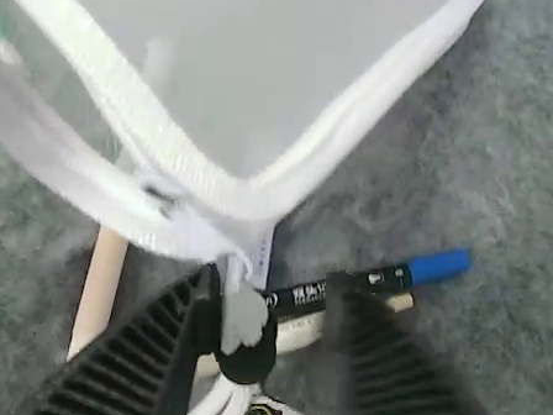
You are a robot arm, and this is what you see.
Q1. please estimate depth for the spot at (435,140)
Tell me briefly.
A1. Roughly 240 millimetres.

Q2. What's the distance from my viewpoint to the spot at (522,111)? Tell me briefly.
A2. 246 millimetres or so.

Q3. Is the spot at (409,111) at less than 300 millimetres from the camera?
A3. yes

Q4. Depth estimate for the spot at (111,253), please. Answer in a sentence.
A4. The depth is 218 millimetres.

